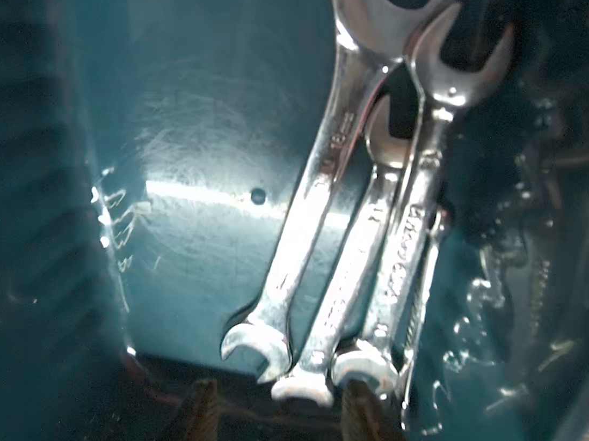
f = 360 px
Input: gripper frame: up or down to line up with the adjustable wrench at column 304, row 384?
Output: Down.
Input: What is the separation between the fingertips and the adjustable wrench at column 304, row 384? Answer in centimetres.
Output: Roughly 8 cm.
